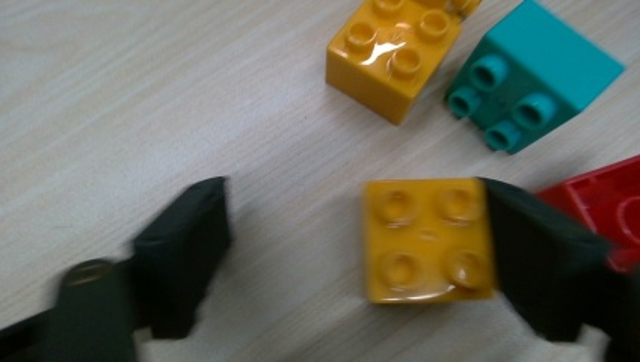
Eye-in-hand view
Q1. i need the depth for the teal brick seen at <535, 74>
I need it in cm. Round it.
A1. 8 cm

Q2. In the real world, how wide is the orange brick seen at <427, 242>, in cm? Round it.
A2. 3 cm

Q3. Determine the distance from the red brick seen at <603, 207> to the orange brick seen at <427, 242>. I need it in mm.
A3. 48 mm

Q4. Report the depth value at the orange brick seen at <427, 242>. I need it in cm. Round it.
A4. 9 cm

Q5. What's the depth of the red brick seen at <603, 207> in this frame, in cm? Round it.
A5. 9 cm

